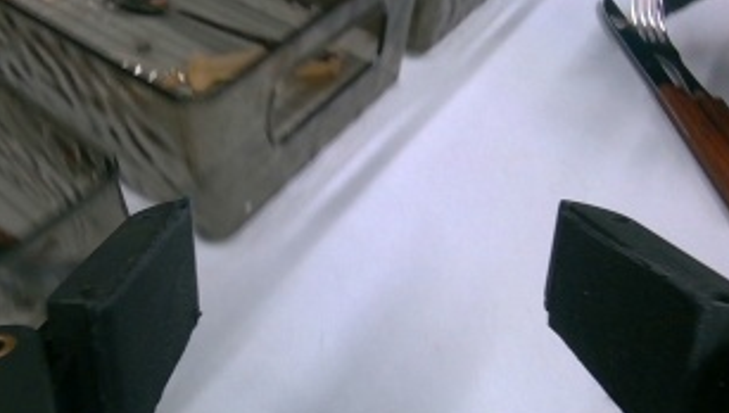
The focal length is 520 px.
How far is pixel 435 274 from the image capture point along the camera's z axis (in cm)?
21.7

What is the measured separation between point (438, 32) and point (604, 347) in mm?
257

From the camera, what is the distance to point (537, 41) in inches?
13.29

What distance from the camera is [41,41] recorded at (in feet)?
0.59

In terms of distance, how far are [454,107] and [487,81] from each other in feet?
0.11

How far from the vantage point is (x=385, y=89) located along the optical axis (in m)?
0.28

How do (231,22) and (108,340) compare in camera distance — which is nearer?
(108,340)

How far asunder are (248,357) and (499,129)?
0.18 m

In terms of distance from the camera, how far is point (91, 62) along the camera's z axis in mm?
168

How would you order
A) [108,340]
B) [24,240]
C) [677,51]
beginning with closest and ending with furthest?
[108,340]
[24,240]
[677,51]

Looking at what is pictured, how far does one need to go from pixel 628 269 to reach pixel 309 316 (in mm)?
136

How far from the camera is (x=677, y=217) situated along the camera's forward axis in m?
0.25

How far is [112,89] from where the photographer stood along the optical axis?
0.566 ft

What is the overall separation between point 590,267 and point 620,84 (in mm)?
269

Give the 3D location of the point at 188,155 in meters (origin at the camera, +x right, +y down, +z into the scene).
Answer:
(-0.062, -0.018, 0.176)

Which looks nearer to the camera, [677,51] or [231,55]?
[231,55]

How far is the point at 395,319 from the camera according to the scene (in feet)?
0.66

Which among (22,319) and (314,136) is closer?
(22,319)

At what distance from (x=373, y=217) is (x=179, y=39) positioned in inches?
6.67

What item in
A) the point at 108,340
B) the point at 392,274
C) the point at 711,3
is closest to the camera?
the point at 108,340

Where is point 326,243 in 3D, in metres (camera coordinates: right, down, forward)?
(-0.017, 0.016, 0.219)

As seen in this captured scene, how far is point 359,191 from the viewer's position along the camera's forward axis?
24.0 centimetres

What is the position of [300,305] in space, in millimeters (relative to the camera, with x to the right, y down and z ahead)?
(-25, 38, 200)
